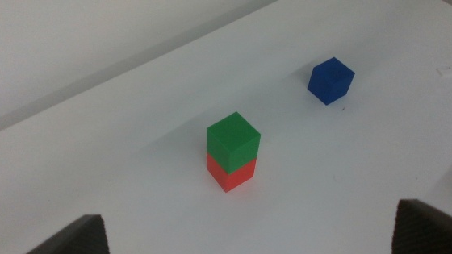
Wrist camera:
- Order the green cube seen at (232, 136) and the blue cube seen at (332, 75) by distance to the camera: which is closest? Answer in JSON.
- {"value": "green cube"}
- Could you tell me whether the blue cube seen at (332, 75) would fit into a gap 20 centimetres wide? Answer in JSON.
- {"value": true}
- Distance from the green cube seen at (232, 136) to the blue cube seen at (332, 75), in centimetres? Answer in JSON.
- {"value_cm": 24.7}
- Is the breadth of the green cube seen at (232, 136) smaller than 10 centimetres? Answer in JSON.
- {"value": true}
